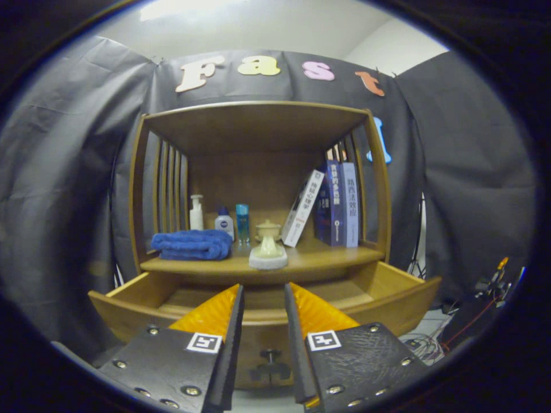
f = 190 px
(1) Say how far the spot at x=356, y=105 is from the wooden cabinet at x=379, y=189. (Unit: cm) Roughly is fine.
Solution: About 76 cm.
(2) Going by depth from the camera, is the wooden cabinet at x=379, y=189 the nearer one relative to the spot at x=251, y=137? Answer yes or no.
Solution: Yes
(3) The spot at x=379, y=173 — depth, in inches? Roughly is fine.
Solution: Estimated at 15 in.
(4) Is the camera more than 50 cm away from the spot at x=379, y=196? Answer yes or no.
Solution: No
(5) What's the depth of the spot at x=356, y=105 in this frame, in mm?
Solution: That's 812 mm.
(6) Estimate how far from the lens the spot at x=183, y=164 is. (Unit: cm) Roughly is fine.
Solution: About 62 cm.
